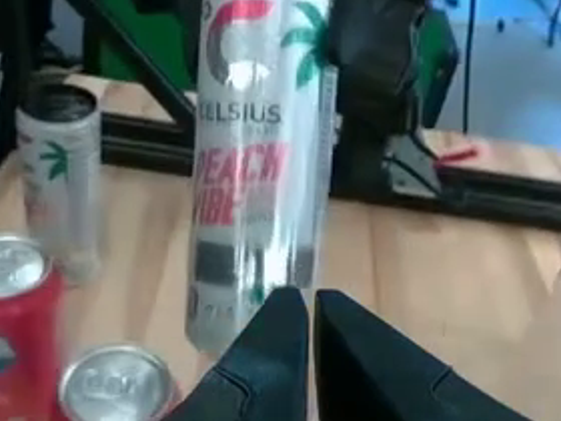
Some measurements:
I'm curious how long the tall silver can @ x=57, y=115 is. Report lengths in metres. The span of the tall silver can @ x=57, y=115 along its longest direction is 0.146 m.
the tall silver can @ x=57, y=115, width
Report lengths in metres. For the tall silver can @ x=57, y=115, the width is 0.052 m.
the depth at the red can @ x=119, y=393 in metres? The distance from the camera to the red can @ x=119, y=393 is 0.307 m.
